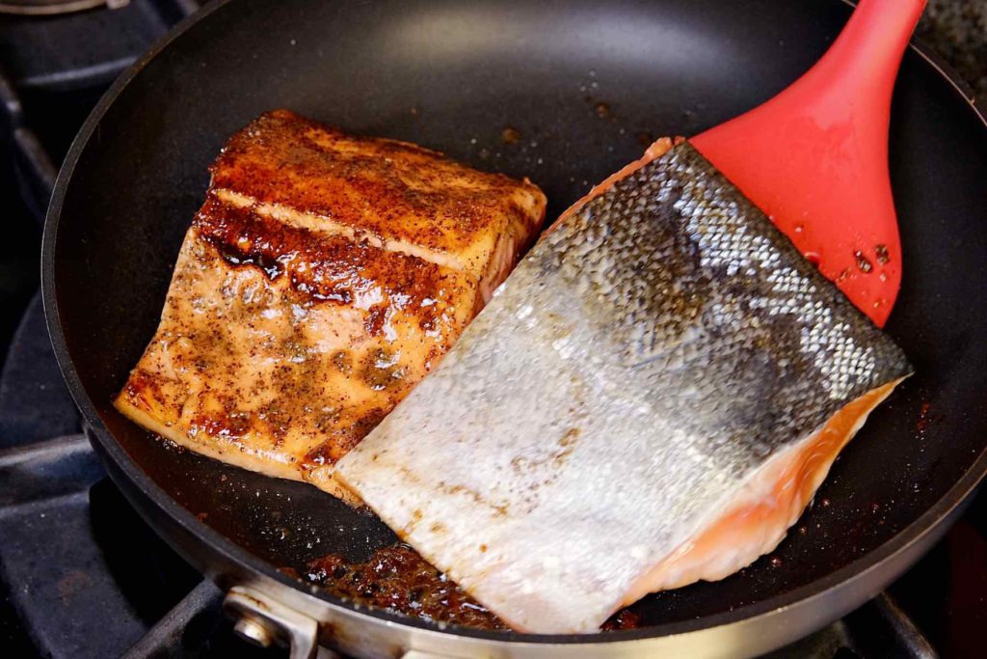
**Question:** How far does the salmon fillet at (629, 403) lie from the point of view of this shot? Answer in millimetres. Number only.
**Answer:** 370

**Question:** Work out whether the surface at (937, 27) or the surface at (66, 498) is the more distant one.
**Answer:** surface at (937, 27)

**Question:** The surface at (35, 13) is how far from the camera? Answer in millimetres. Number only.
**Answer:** 499

